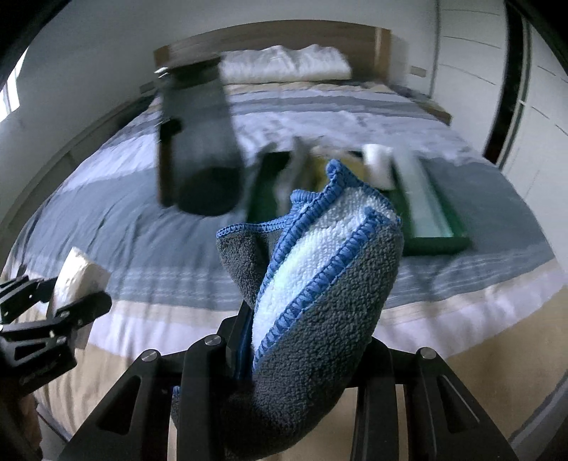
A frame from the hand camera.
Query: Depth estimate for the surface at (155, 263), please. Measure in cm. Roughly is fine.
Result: I'd say 28 cm.
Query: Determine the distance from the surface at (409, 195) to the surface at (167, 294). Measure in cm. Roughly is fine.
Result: 39 cm or so.
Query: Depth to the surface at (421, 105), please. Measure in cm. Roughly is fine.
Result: I'd say 114 cm.
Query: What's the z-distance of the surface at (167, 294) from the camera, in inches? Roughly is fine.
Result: The surface at (167, 294) sits about 10 in away.
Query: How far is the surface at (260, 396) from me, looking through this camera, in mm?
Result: The camera is 65 mm from the surface at (260, 396).
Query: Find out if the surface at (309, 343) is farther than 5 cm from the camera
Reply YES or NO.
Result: YES
